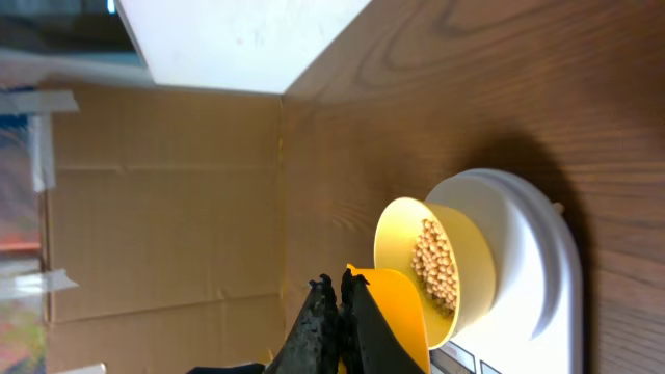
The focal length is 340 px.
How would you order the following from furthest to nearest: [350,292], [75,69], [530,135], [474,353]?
[75,69] > [474,353] > [530,135] > [350,292]

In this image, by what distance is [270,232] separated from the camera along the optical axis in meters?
1.00

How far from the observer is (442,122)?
0.36 meters

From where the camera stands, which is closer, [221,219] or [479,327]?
[479,327]

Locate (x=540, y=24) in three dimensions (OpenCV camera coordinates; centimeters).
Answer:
(16.0, -12.2, 25.2)

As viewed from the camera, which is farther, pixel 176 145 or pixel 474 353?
pixel 176 145

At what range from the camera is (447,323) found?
275mm

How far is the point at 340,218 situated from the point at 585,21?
45.1 centimetres

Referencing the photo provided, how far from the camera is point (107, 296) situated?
33.98 inches

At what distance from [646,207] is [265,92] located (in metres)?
0.93

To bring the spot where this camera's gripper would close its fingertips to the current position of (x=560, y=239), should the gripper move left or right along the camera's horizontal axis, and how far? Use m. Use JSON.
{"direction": "right", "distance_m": 0.153}

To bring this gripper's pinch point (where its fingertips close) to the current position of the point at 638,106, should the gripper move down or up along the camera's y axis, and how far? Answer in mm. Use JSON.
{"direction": "up", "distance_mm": 81}

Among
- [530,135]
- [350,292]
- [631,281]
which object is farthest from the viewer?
[530,135]

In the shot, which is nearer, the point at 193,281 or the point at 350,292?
the point at 350,292

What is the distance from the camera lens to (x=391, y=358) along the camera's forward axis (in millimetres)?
59

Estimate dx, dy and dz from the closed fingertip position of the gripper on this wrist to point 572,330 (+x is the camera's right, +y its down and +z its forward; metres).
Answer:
(0.158, 0.060, 0.121)

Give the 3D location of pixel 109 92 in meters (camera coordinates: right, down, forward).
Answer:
(-0.567, -0.238, 0.863)

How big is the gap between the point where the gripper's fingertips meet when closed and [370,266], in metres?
0.43

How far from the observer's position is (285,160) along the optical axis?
98.2 centimetres

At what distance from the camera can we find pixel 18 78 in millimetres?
797

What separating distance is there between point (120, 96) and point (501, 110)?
921 mm

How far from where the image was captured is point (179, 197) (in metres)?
0.92

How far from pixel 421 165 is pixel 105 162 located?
2.715 ft

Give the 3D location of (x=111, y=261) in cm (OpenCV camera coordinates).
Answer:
(-56.2, 19.7, 86.5)

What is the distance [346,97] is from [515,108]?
13.50 inches

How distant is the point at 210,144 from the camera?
3.101 feet

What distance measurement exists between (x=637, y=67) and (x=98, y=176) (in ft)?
3.32
